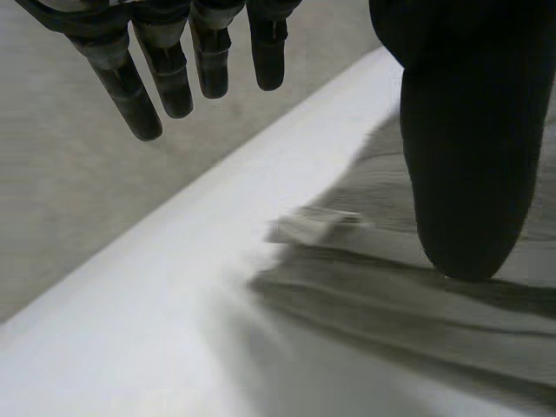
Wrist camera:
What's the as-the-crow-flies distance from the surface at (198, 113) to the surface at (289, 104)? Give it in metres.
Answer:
Approx. 0.227 m
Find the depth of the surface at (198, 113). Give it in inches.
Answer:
Approx. 28.1 in
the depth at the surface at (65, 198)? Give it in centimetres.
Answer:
Approx. 61.0 cm
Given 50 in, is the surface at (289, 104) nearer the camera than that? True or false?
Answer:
True
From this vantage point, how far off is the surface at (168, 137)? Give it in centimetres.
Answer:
Approx. 69.0 cm
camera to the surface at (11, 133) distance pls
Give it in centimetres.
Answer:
Approx. 56.1 cm
